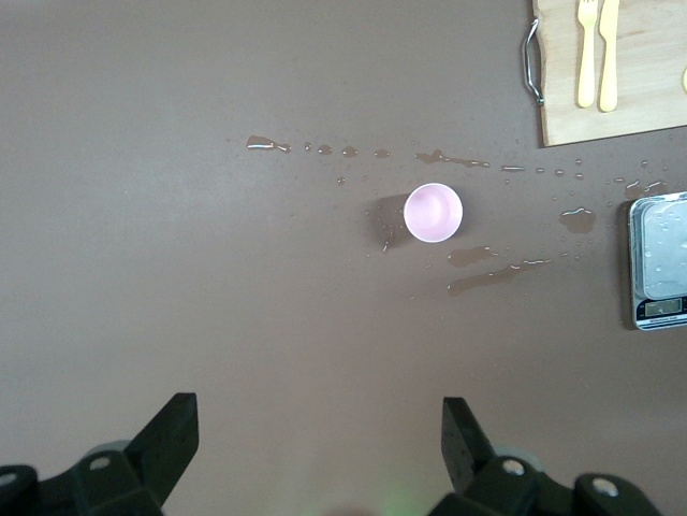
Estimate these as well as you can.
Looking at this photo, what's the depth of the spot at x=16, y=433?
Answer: Somewhere near 683 millimeters.
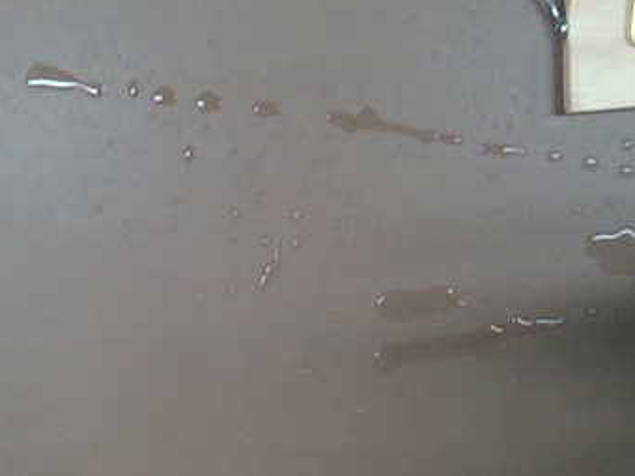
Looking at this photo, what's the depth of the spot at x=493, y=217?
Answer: Somewhere near 618 millimeters.
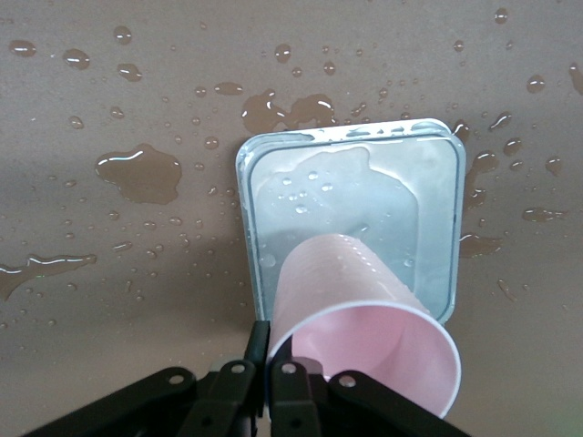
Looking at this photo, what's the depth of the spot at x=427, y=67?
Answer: Somewhere near 241 millimeters.
